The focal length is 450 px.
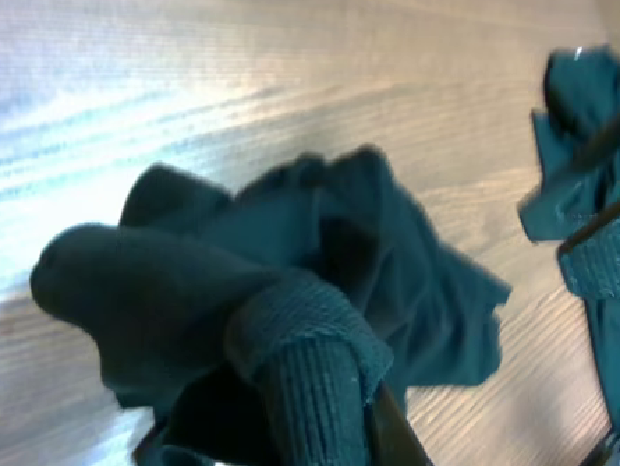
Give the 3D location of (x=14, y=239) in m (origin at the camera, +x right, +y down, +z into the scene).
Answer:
(-0.173, 0.004, 0.282)

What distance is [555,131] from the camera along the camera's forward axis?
2.048ft

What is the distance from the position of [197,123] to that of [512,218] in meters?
0.389

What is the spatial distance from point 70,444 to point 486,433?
374mm

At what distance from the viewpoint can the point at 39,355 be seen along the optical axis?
0.278 metres

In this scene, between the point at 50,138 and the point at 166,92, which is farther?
the point at 166,92

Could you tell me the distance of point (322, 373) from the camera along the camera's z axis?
81 mm

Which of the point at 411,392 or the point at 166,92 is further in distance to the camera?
the point at 411,392

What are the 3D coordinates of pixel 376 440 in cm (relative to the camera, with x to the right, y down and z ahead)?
(1.0, 2.9, 6.3)

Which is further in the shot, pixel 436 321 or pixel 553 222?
pixel 436 321

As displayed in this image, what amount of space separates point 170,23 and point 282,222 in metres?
0.183

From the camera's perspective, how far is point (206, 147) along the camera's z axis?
35.4 cm

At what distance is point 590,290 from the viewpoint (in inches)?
4.54

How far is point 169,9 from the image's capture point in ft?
1.181

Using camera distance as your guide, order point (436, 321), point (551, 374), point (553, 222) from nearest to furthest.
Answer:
point (553, 222), point (436, 321), point (551, 374)

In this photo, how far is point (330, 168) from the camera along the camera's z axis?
1.189 feet

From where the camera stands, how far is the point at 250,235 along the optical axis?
0.303 m

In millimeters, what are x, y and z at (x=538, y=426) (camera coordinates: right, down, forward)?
(261, 221, 493)

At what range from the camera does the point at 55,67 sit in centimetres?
31.2

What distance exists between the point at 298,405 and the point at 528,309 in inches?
20.69

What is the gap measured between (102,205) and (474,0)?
1.764 feet

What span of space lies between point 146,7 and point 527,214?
1.049 ft

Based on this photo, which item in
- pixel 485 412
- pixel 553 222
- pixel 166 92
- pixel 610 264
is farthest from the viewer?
pixel 485 412
